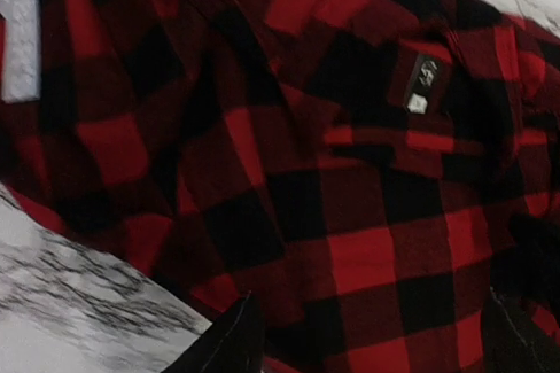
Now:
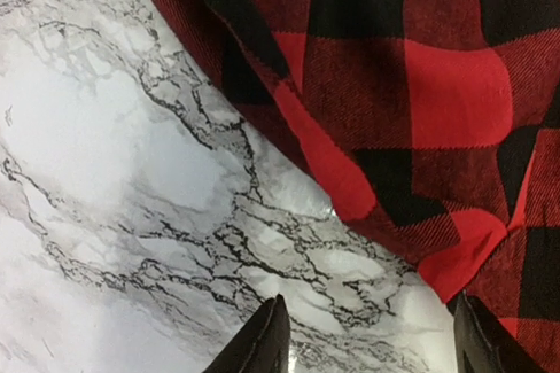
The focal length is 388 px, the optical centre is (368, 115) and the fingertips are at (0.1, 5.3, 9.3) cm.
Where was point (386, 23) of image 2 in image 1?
[67, 115]
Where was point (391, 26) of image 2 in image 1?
[70, 116]
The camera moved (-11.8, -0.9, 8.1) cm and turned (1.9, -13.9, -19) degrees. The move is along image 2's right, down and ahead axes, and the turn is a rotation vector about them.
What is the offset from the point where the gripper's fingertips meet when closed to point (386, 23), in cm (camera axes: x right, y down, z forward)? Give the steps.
Same point in image 1: (67, 115)
Lens distortion: too large to triangulate
Depth by eye ≈ 12.6 cm
Right of the camera = (x − centre x) × depth / focal length = (386 − 368) × 12.6 / 388 = 0.6 cm
Down from the camera = (y − centre y) × depth / focal length = (23 − 115) × 12.6 / 388 = -3.0 cm
Offset = (right, down, depth) − fingertips = (0.6, -3.0, 12.6) − (0.1, 5.3, 9.3) = (0.5, -8.3, 3.3) cm
If I closed now, would that point be between the fingertips? no
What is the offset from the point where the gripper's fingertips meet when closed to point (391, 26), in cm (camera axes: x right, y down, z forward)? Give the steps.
Same point in image 1: (70, 116)
Lens distortion: too large to triangulate
Depth by eye ≈ 12.7 cm
Right of the camera = (x − centre x) × depth / focal length = (391 − 368) × 12.7 / 388 = 0.8 cm
Down from the camera = (y − centre y) × depth / focal length = (26 − 115) × 12.7 / 388 = -2.9 cm
Offset = (right, down, depth) − fingertips = (0.8, -2.9, 12.7) − (0.1, 5.3, 9.3) = (0.7, -8.2, 3.4) cm
If I closed now, would that point be between the fingertips? no
